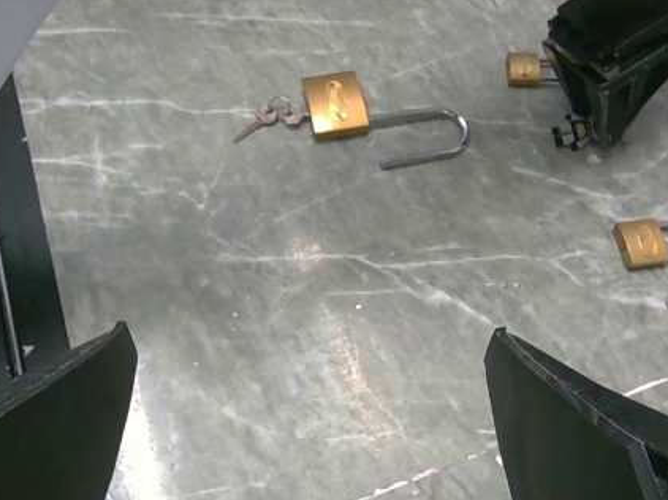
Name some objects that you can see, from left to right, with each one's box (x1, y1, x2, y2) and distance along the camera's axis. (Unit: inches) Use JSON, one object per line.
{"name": "small silver key", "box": [233, 104, 279, 144], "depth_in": 20.4}
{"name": "small silver key", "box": [279, 103, 310, 128], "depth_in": 20.4}
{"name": "brass padlock", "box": [302, 71, 370, 139], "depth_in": 19.9}

